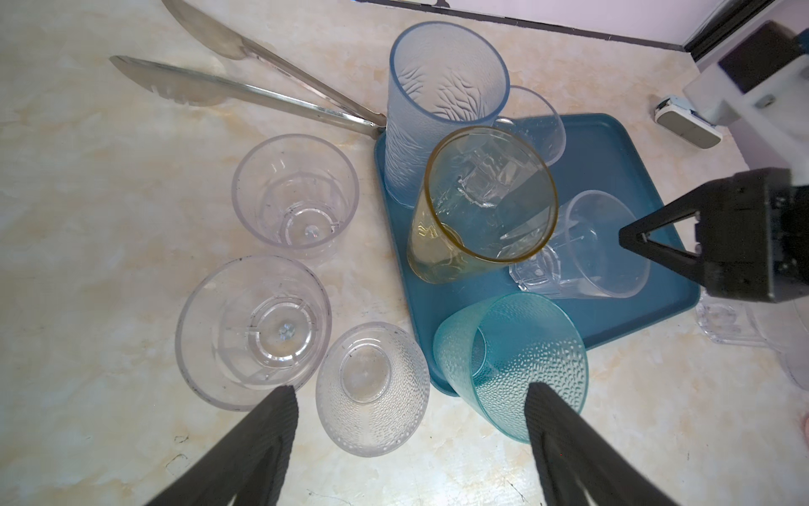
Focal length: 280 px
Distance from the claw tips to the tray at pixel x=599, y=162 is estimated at 43 cm.
